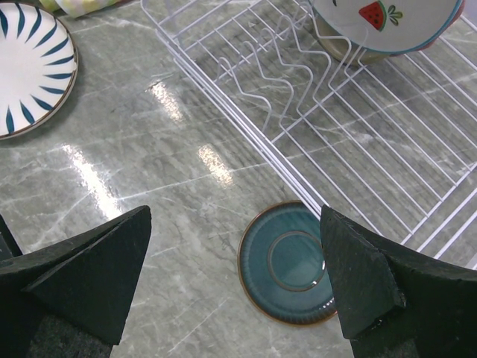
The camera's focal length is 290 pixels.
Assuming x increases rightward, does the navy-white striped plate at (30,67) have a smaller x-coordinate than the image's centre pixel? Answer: yes
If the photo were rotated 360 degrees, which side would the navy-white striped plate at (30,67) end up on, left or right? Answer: left
